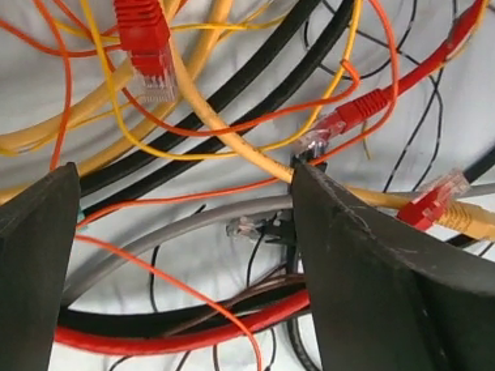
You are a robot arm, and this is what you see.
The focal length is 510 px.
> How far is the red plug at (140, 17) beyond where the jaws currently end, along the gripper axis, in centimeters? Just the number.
3.3
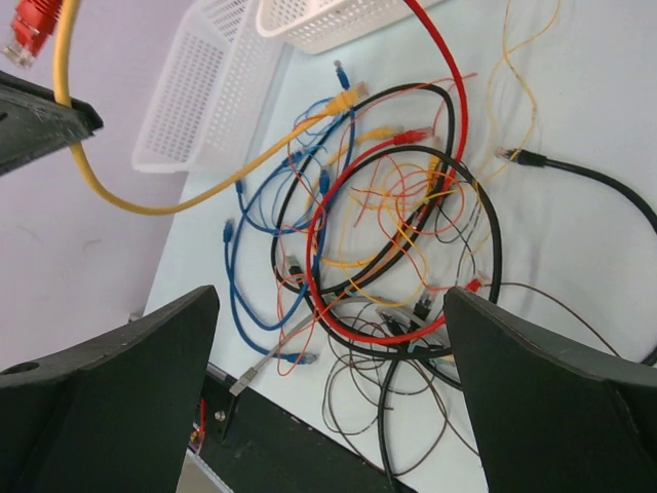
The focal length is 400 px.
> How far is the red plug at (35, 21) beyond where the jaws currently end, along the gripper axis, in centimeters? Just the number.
11.6
